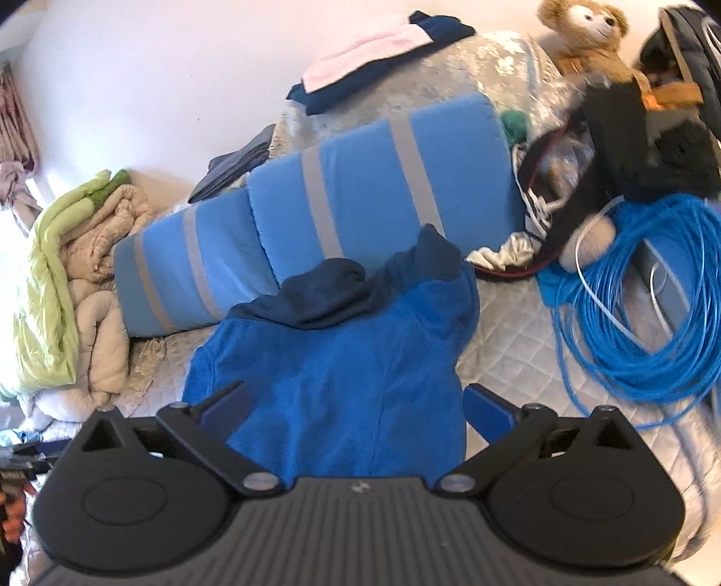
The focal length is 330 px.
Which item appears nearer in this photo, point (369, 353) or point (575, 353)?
point (575, 353)

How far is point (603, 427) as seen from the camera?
69 millimetres

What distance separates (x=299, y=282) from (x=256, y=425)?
33.2 centimetres

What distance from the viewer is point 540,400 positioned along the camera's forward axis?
392 millimetres

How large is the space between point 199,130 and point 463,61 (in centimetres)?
90.2

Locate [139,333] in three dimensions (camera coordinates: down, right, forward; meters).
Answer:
(0.110, -0.741, 0.955)

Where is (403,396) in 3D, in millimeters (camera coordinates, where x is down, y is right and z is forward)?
(138, 69, 466)

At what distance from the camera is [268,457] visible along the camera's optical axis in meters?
0.462

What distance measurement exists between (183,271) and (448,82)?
0.851m

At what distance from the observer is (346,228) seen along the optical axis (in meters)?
0.713

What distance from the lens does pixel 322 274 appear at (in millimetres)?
706

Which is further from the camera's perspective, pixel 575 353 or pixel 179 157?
pixel 179 157

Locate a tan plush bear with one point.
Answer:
[586, 32]

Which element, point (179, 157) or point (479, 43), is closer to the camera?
point (479, 43)

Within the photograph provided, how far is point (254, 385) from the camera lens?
595 millimetres

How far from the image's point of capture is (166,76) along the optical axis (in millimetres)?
850

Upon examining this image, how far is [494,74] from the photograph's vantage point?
0.584 m

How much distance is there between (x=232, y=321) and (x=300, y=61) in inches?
30.93
